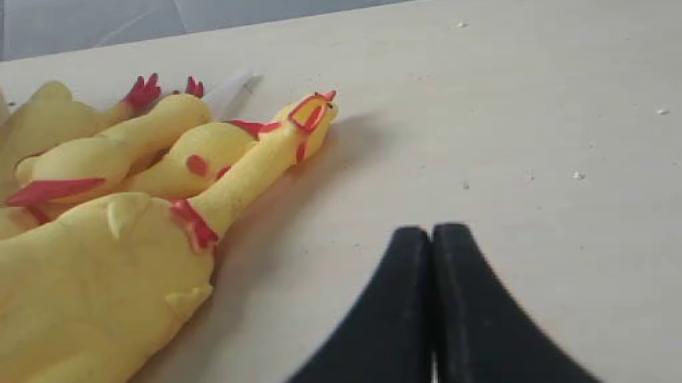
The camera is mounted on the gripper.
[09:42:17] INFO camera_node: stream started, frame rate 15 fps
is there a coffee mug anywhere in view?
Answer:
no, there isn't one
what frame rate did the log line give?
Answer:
15 fps
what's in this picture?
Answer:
a pile of yellow rubber chickens with red details sits on the left of a pale, speckled surface, with dark gripper fingers poking in at the bottom.
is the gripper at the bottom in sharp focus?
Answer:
no, it's a bit blurry
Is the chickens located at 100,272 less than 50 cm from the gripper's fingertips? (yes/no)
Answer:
Yes.
